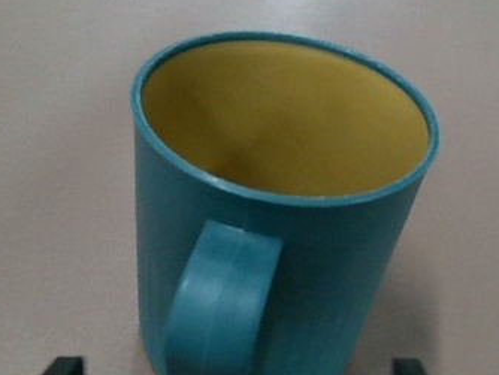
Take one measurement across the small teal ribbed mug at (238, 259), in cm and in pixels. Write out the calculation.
Real size ≈ 6.7 cm
Edges: (139, 263), (390, 254)
Size in the image = √((390 - 139)² + (263 - 254)²) = 251 px
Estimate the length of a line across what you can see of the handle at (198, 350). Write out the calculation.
Real size ≈ 1.7 cm
Edges: (165, 344), (251, 362)
Size in the image = √((251 - 165)² + (362 - 344)²) = 88 px
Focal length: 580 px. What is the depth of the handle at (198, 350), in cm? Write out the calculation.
Depth = focal length × real size / size in the image = 580 × 1.7 / 88 = 11.2 cm
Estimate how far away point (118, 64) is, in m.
0.338
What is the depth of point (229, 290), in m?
0.114
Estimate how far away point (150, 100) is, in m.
0.152
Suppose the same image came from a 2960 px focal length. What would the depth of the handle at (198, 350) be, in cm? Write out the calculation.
Depth = focal length × real size / size in the image = 2960 × 1.7 / 88 = 57.2 cm
